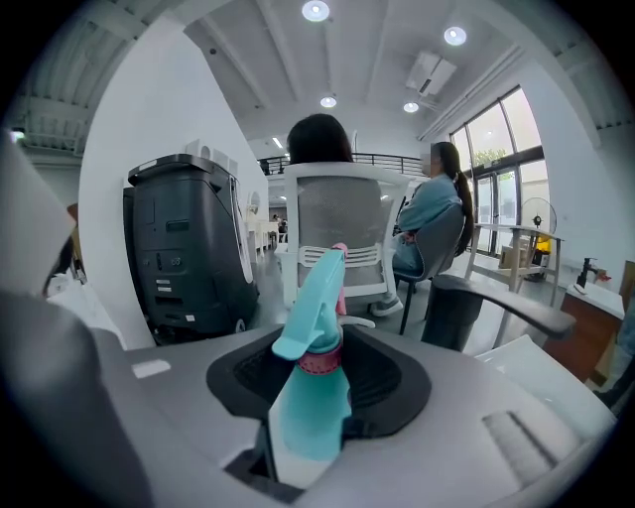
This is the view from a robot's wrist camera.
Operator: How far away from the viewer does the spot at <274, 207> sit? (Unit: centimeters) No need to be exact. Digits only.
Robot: 642
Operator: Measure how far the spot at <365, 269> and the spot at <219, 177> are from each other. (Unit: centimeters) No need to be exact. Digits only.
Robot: 85
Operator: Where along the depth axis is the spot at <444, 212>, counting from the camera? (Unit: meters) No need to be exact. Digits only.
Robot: 0.58
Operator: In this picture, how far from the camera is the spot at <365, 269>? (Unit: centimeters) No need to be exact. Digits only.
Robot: 63
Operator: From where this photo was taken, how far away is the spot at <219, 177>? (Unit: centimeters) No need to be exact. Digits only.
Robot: 64
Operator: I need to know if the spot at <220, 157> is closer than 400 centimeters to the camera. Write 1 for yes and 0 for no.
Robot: 1
